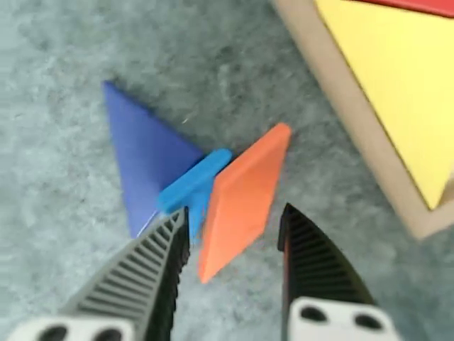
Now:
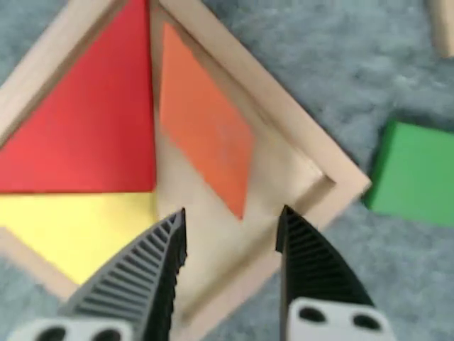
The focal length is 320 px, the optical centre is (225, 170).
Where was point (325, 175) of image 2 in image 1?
out of view
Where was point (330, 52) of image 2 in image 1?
out of view
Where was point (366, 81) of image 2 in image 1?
out of view
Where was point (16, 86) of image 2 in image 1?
out of view
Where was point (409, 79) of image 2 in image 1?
out of view
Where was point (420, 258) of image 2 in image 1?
out of view
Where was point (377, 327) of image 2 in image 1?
on the gripper
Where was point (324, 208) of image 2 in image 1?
out of view
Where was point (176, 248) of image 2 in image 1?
on the gripper
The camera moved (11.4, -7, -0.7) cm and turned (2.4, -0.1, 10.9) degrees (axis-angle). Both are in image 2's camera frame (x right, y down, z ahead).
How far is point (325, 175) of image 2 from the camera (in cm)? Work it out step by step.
Match in image 1: out of view, so can't triangulate
Depth by eye ≈ 12.6 cm
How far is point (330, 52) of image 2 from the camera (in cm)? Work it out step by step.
Match in image 1: out of view, so can't triangulate
Depth by eye ≈ 12.1 cm
